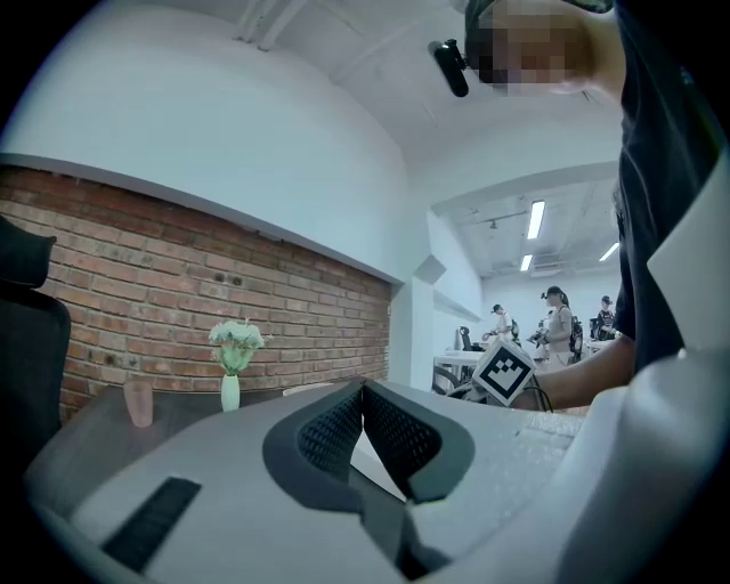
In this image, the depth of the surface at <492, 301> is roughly 443 cm.
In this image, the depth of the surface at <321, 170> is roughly 81 cm.
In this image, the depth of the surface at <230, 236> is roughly 60 cm.
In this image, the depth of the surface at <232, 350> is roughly 43 cm.
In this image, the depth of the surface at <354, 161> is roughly 103 cm.
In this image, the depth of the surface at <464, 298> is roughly 297 cm.
